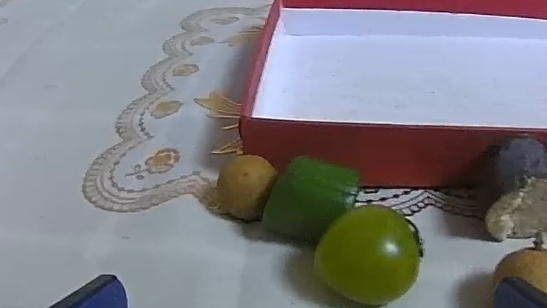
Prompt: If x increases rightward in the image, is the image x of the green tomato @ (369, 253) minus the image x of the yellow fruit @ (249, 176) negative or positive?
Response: positive

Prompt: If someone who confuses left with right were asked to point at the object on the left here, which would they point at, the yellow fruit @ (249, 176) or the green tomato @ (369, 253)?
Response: the green tomato

